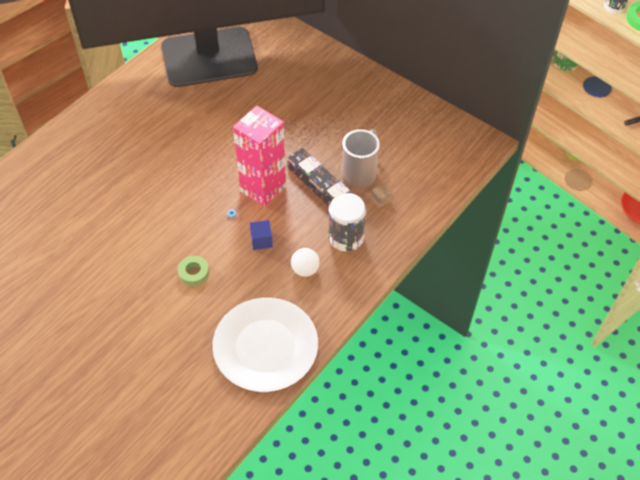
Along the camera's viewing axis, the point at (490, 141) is 2.0m out.
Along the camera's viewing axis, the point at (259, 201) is 1.9m out.
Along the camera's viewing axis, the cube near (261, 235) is 1.8m out.
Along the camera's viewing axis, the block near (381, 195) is 1.9m out.
